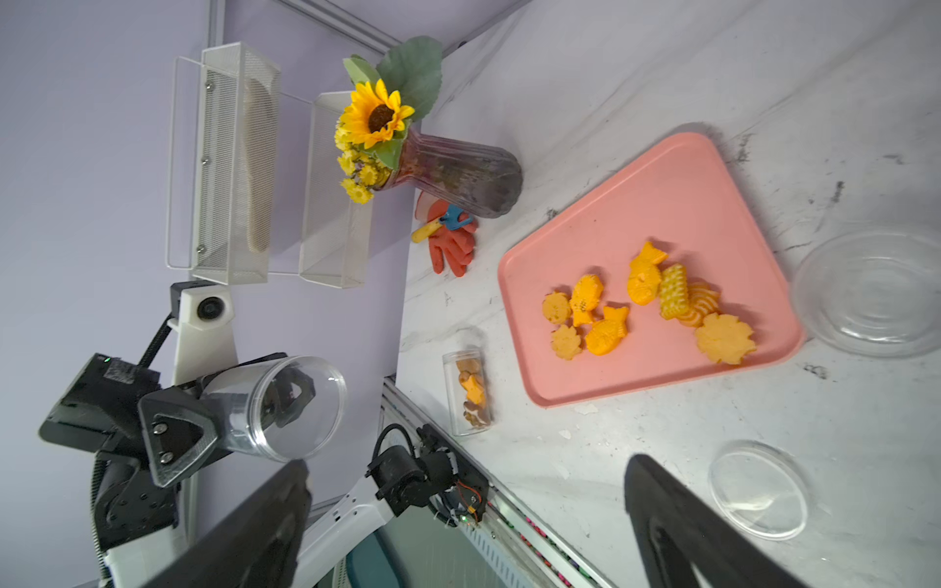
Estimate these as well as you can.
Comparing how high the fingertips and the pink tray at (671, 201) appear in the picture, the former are lower.
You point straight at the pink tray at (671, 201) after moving 8.4 inches to the right and 0.4 inches up.
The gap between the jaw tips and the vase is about 16.6 inches.
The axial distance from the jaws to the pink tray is 11.2 inches.
